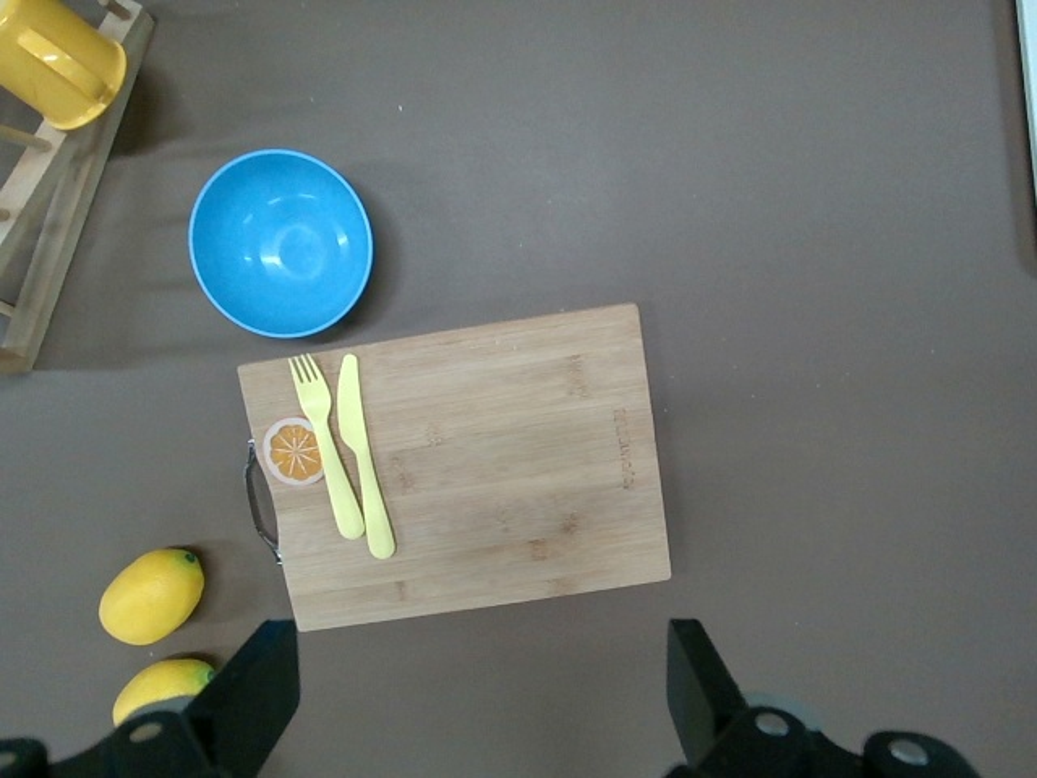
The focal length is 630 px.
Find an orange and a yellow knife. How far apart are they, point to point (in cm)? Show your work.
Orange: pixel (289, 444), depth ≈ 51.4 cm
Yellow knife: pixel (350, 404), depth ≈ 51.1 cm
Gap in the image plane ≈ 6.2 cm
Depth gap = 51.4 − 51.1 = 0.3 cm
Distance = √(gap in the image plane² + depth gap²) = √(6.2² + 0.3²) = 6.2 cm
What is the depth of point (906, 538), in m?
0.546
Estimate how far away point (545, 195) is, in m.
0.504
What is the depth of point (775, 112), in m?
0.496
